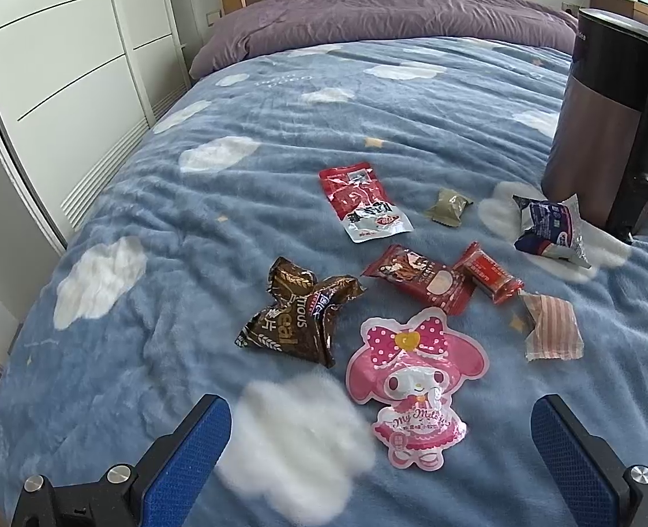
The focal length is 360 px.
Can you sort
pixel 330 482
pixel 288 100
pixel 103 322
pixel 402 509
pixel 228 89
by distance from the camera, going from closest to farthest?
1. pixel 402 509
2. pixel 330 482
3. pixel 103 322
4. pixel 288 100
5. pixel 228 89

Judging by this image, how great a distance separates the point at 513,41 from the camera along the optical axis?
966mm

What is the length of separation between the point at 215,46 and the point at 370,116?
96.8 centimetres

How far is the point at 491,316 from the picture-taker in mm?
261

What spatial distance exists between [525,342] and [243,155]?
0.458 meters

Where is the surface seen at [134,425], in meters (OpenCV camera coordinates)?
(-0.173, 0.134, 0.257)

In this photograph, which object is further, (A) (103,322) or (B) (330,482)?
(A) (103,322)

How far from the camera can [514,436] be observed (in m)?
0.191

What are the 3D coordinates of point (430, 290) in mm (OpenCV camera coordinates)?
(85, 22, 276)

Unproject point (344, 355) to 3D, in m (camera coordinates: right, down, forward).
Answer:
(0.015, 0.071, 0.268)

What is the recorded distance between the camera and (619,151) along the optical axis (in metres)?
0.242

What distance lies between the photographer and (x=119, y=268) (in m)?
0.409

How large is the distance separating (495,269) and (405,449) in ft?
0.547

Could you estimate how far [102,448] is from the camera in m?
0.240

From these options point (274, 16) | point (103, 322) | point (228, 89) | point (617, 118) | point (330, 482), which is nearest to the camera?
point (330, 482)

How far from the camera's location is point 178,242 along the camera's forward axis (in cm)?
40.8

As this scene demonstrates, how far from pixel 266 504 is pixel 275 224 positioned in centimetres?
27.6

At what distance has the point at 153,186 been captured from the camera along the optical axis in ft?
1.718

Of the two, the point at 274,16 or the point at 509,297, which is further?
the point at 274,16

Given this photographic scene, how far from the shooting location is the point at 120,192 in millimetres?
570

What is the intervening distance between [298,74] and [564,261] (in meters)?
0.788

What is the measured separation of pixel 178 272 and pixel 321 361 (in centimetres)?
20.6

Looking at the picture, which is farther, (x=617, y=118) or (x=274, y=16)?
(x=274, y=16)
